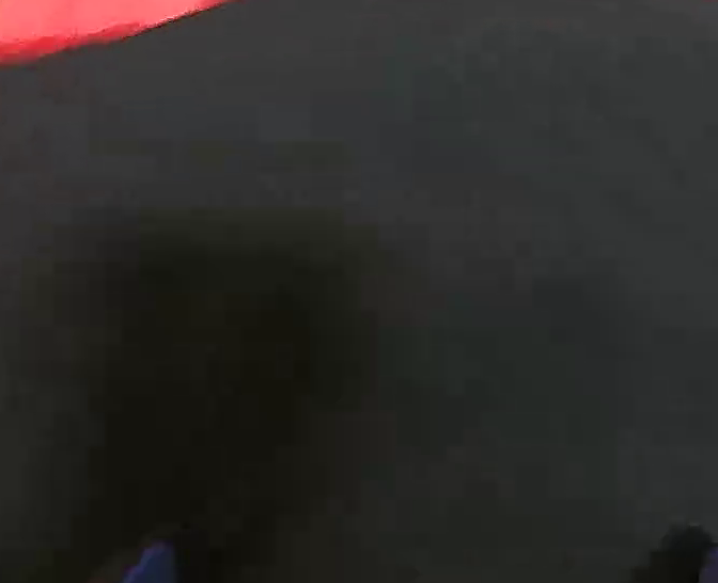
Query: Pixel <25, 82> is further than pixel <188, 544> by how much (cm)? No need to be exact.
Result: 4 centimeters.
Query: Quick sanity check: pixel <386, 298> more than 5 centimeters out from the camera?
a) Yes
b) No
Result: a) Yes
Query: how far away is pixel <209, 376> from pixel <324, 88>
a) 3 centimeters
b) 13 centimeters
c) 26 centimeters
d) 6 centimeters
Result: d) 6 centimeters
